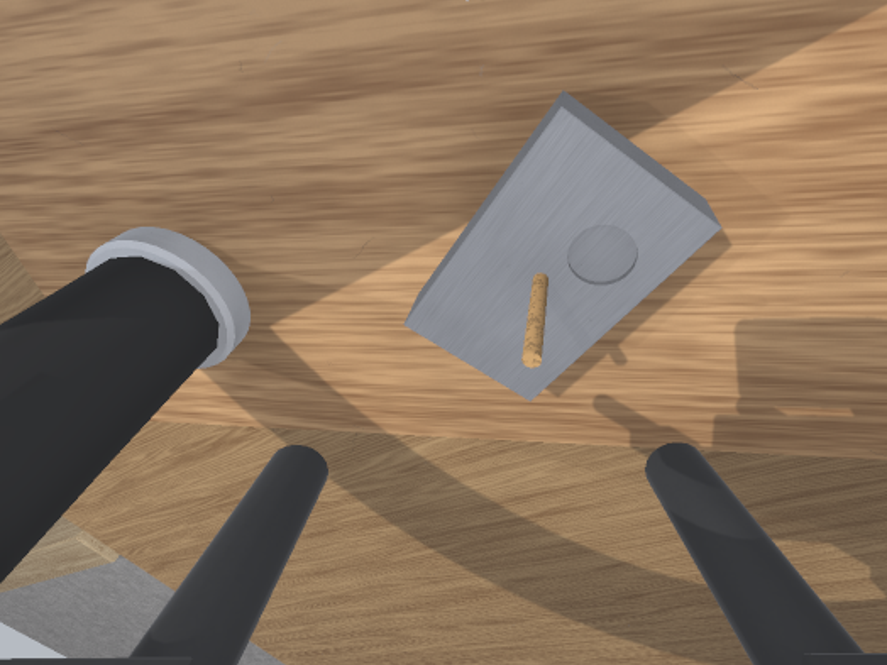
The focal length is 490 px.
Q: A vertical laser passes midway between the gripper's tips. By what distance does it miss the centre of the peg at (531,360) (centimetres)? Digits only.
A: 2.6
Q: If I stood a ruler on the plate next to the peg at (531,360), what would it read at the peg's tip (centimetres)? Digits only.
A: 5.6
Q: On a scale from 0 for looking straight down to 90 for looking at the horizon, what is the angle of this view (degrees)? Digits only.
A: 39
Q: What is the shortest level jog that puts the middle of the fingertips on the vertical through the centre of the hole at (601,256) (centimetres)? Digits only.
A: 3.3
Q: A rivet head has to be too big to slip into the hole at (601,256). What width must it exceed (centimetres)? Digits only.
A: 2.9
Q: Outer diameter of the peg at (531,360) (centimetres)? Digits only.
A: 0.7
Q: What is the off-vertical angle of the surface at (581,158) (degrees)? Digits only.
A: 90
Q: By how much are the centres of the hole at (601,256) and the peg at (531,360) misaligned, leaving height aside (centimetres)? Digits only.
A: 2.8
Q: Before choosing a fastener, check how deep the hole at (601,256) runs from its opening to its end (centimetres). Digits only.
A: 0.3
